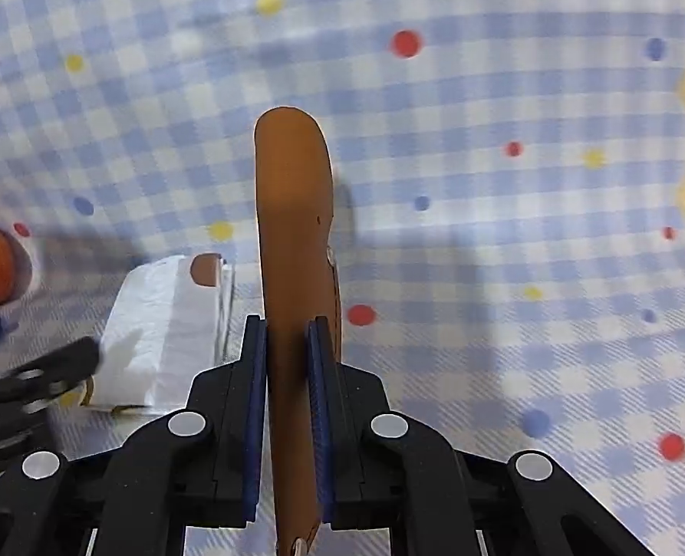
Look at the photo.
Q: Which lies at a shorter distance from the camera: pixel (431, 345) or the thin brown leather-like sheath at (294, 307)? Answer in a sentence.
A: I'd say the thin brown leather-like sheath at (294, 307).
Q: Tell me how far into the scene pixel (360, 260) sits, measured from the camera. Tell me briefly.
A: Around 28cm.
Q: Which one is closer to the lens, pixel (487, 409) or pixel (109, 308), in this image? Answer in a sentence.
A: I'd say pixel (487, 409).
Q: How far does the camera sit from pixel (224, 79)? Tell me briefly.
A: About 23cm.
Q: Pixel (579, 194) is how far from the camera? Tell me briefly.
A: About 27cm from the camera.
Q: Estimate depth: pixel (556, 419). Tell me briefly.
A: 20cm from the camera.
